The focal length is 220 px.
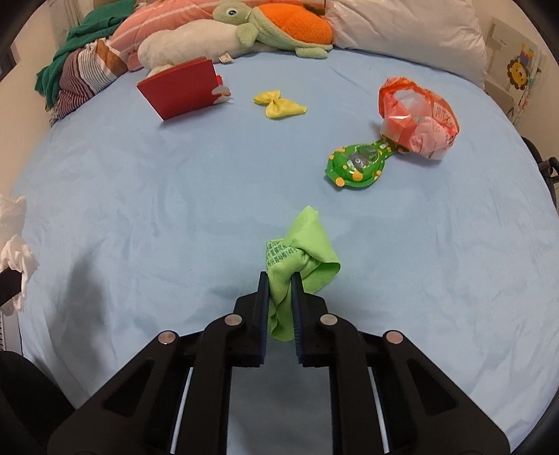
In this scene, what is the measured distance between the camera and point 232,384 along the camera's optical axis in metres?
0.113

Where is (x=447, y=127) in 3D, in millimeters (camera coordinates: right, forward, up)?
(163, 145, 94)

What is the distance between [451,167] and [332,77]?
0.212m

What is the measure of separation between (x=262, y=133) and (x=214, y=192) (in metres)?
0.084

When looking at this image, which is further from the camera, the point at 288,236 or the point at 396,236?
the point at 396,236

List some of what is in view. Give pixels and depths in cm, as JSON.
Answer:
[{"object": "crumpled green paper", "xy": [301, 259], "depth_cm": 11.6}]

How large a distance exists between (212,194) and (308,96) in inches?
7.06

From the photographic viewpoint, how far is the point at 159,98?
0.195m

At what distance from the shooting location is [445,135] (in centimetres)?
14.7

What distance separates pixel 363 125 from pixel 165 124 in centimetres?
25.2

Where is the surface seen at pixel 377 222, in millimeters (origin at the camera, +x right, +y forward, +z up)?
(78, 160, 2)

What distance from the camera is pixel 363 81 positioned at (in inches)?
10.27

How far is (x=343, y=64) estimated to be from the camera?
290mm

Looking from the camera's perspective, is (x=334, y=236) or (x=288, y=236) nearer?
(x=288, y=236)

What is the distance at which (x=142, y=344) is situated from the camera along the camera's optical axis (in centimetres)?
12.4

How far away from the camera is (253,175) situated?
0.186 metres

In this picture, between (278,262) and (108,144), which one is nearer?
(278,262)

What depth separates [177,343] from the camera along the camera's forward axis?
63mm
